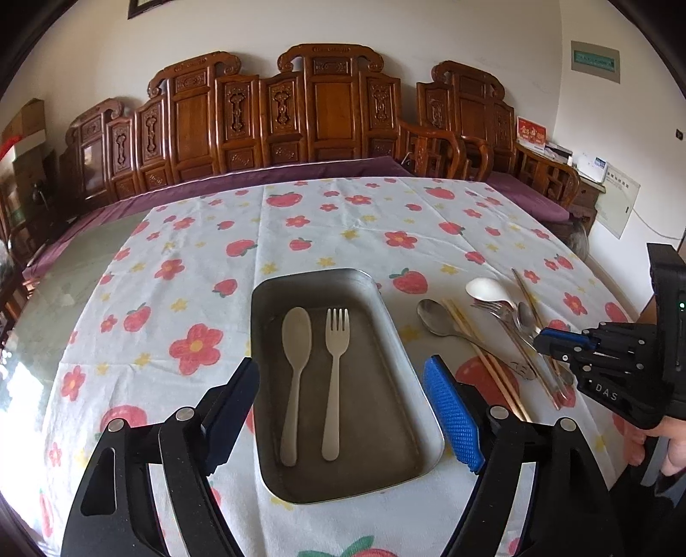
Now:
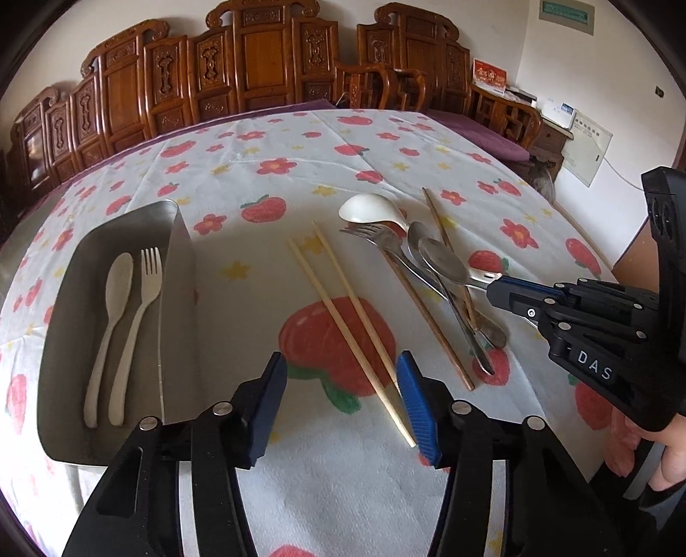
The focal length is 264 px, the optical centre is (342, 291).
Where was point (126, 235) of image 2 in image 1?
[299, 290]
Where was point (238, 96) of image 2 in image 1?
[309, 145]
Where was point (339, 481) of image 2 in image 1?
hidden
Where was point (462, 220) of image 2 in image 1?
[540, 296]
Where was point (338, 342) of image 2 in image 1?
[489, 384]
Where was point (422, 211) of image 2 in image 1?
[516, 289]
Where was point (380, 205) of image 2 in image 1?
[499, 289]
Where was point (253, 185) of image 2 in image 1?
[390, 257]
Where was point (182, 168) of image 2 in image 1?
[304, 223]
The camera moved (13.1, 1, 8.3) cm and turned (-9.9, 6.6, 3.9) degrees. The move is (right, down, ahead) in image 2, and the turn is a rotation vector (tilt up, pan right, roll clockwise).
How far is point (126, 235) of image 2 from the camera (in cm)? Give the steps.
Same point in image 1: (299, 290)
Lens distortion: too large to triangulate
Depth ≈ 18.3 cm
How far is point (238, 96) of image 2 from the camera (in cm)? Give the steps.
Same point in image 1: (309, 145)
Lens distortion: too large to triangulate
Depth ≈ 87.7 cm
